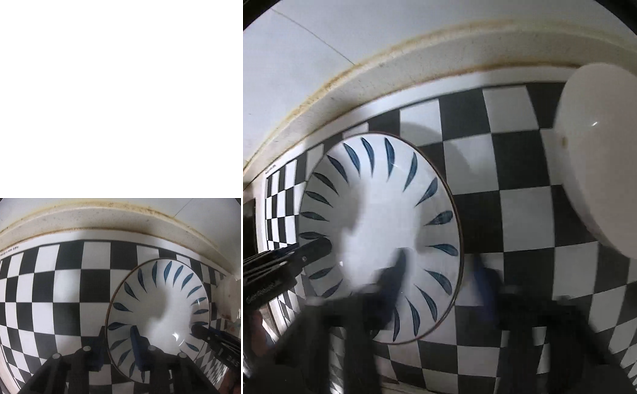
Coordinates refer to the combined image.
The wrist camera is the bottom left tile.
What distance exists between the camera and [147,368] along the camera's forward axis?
59mm

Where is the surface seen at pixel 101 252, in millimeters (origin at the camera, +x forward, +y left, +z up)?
(159, 31, 73)

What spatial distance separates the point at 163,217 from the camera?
6.03 inches

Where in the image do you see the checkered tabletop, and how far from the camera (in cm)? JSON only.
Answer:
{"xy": [49, 294], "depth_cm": 13.7}

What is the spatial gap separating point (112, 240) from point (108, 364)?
21.2cm

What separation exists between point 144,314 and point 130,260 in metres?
0.089

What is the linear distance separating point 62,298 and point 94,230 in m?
0.133

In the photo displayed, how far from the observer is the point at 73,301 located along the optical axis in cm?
14.6

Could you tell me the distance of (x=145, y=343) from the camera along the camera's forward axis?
8.1 cm

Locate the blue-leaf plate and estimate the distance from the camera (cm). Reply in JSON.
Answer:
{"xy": [158, 315], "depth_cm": 15.0}

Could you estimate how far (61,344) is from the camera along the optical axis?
0.135 m

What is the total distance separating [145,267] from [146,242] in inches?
3.48

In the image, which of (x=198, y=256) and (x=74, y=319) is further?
(x=198, y=256)

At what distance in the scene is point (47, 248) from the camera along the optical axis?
0.459 feet

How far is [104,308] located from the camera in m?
0.154

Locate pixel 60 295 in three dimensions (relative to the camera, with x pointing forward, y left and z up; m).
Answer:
(0.142, 0.093, 0.001)

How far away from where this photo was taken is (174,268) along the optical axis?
12.9 cm
